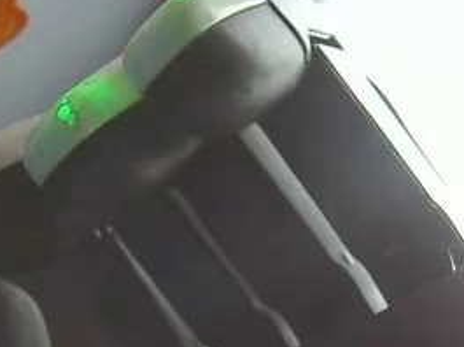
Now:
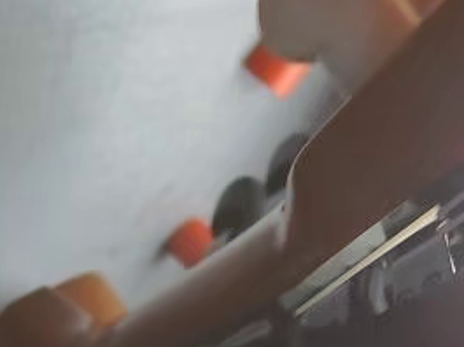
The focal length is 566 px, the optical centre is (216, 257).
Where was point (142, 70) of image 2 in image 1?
out of view
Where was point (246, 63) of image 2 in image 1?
out of view
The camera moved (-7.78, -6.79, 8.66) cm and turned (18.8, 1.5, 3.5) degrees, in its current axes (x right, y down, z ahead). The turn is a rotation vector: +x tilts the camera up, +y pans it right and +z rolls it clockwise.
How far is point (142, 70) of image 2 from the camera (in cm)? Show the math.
Same point in image 1: out of view, so can't triangulate
Depth: about 21.6 cm
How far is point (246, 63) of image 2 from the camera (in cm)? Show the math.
Same point in image 1: out of view, so can't triangulate
Depth: about 26.5 cm
